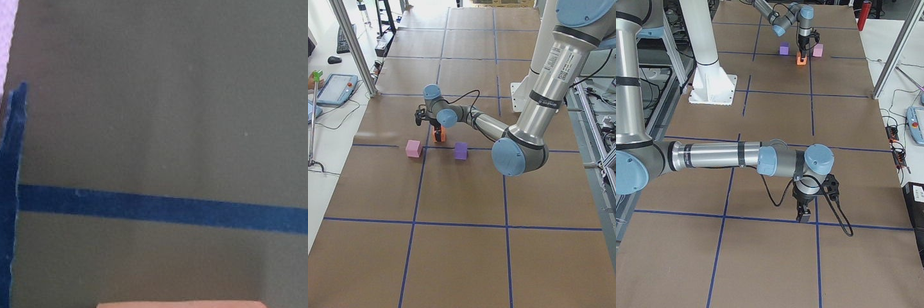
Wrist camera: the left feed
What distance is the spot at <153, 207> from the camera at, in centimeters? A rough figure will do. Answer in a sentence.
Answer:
The spot at <153, 207> lies at roughly 16cm from the camera.
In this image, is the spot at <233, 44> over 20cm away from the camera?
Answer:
no
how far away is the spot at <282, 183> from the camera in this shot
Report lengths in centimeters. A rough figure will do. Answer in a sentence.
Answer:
In camera coordinates, the spot at <282, 183> has a depth of 16cm.
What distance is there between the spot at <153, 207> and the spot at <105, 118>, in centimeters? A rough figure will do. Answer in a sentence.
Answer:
Measured point to point, the spot at <153, 207> and the spot at <105, 118> are 4cm apart.
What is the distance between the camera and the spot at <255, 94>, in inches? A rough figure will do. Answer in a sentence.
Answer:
Measured from the camera, the spot at <255, 94> is 6in away.
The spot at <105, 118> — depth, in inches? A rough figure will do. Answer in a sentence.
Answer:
Looking through the camera, the spot at <105, 118> is about 6in away.
